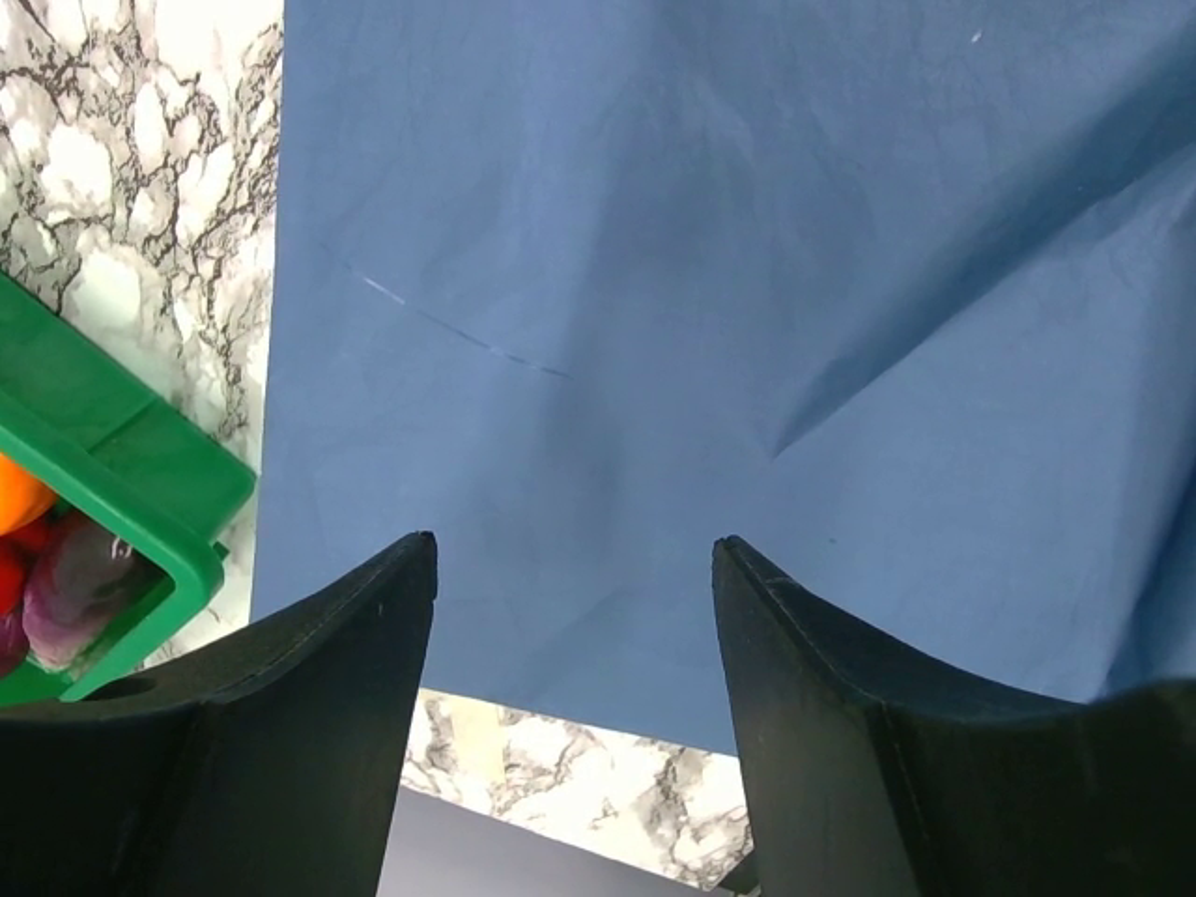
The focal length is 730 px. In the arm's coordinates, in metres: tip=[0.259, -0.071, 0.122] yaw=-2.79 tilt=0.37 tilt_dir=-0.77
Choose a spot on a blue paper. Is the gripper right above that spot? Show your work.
Blue paper: at (654, 281)
Where the gripper would land: (639, 347)
Offset right in the image ≈ 0.005 m
Offset up in the image ≈ 0.023 m
Image right, in the arm's axes = (cos(yaw), sin(yaw)) = (cos(-2.79), sin(-2.79)) = (-0.939, -0.344)
Image up, in the arm's axes = (-sin(yaw), cos(yaw)) = (0.344, -0.939)
Move = offset right * image right + offset up * image up = 0.005 * (-0.939, -0.344) + 0.023 * (0.344, -0.939) = (0.003, -0.023) m
Goal = tip + move = (0.259, -0.071) + (0.003, -0.023) = (0.262, -0.094) m
Distance to move = sqrt(0.003^2 + (-0.023)^2) = 0.023 m
Lined up (within 0.02 m)? 0.023 >= 0.02, so no
